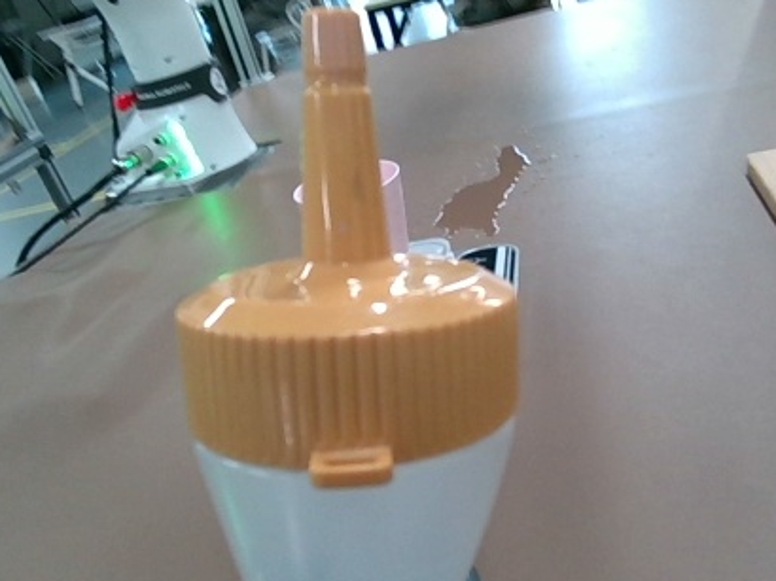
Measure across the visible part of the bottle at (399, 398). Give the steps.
Actual size: about 4.6 cm
Endpoints: (188, 404), (515, 396)
Size in pixels = sqrt((515 - 188)^2 + (404 - 396)^2) = 327 px
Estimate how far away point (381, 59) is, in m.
1.532
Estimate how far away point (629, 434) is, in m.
0.410
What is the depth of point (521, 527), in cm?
37.0
